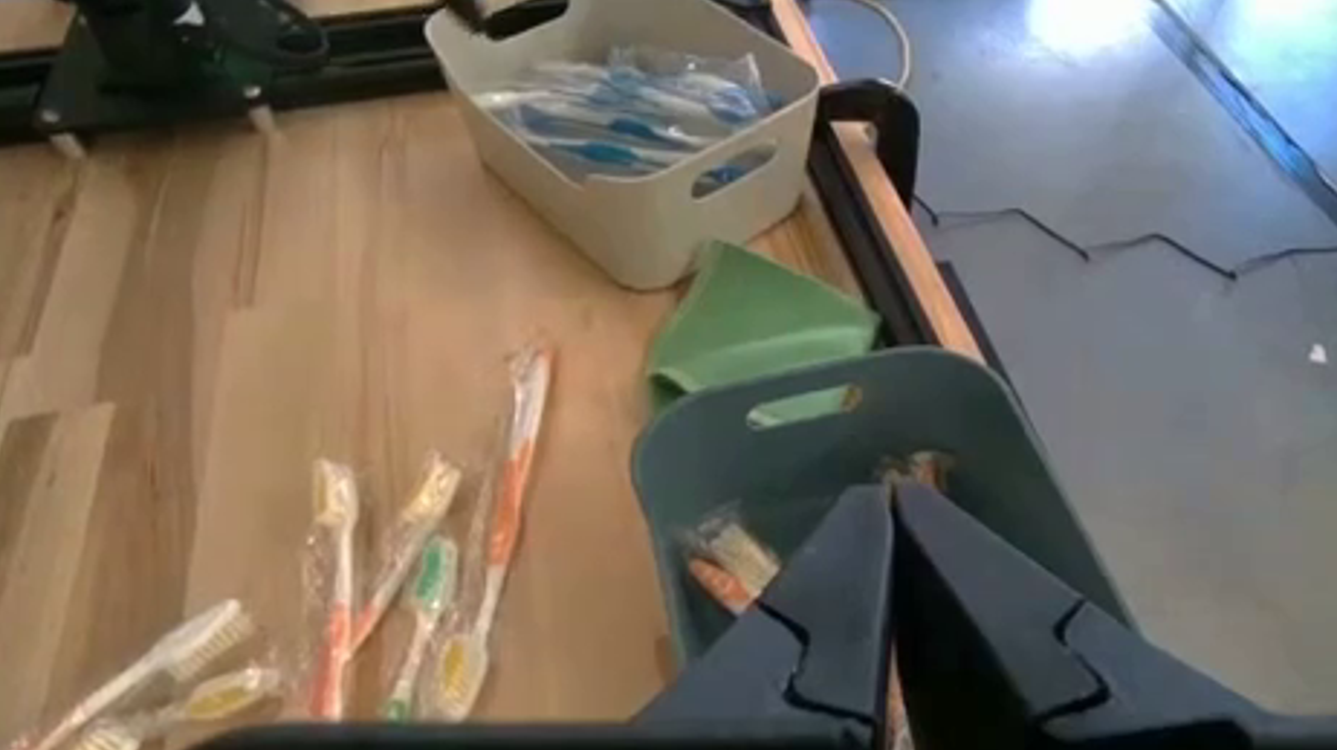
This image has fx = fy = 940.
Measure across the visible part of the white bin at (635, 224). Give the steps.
Physical size ≈ 15.5 cm
Opposite edges: (533, 205), (708, 1)
Size in the image = √((708 − 533)² + (205 − 1)²) = 269 px
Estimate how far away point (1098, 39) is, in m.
2.250
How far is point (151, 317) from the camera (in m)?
0.464
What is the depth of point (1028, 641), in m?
0.067
